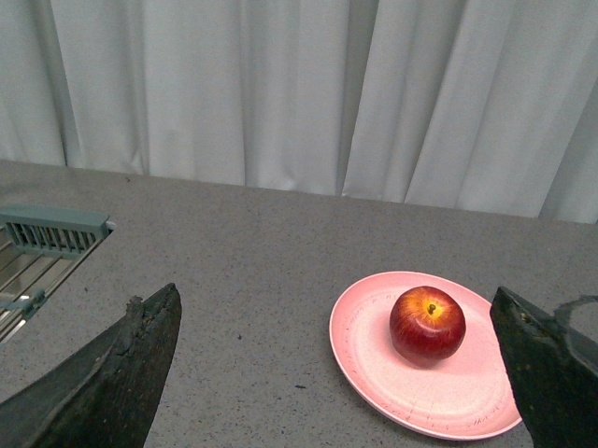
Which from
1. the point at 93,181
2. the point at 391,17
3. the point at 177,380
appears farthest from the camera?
the point at 93,181

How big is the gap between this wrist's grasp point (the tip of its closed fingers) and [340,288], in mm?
434

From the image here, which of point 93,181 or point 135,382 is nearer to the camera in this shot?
point 135,382

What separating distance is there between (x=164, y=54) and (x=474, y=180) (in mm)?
619

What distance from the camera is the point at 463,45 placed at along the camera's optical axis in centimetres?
57.6

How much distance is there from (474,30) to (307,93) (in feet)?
0.908

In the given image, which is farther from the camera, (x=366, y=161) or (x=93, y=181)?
(x=93, y=181)

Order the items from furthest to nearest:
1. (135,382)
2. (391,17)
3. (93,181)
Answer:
(93,181)
(391,17)
(135,382)

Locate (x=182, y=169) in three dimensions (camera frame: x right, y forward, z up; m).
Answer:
(-0.243, 0.780, 0.127)

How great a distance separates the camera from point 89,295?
49.3cm

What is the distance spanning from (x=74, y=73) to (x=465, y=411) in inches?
32.27

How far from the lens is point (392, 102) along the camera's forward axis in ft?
2.113

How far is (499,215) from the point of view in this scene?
739mm

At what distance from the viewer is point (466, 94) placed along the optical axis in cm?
61.6

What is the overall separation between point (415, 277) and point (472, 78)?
34.5cm

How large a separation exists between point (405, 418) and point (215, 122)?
0.590 metres

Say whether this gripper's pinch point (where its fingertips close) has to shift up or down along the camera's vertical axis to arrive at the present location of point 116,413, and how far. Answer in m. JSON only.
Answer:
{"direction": "down", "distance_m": 0.017}

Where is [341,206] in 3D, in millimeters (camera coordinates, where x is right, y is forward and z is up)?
(83, 726, 45)

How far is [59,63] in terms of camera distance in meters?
0.709

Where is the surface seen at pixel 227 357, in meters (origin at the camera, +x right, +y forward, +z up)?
(-0.080, 0.421, -0.144)

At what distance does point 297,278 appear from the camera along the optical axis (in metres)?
0.541

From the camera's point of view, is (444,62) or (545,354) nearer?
(545,354)

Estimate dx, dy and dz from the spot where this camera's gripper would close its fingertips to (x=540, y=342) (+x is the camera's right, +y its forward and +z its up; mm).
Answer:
(43, -21, -6)

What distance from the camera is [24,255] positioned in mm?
642

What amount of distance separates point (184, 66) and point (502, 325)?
70.0 centimetres

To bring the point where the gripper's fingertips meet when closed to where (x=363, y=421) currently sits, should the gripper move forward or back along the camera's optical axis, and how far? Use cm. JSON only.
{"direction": "forward", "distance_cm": 26.4}

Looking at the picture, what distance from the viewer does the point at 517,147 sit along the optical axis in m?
0.667
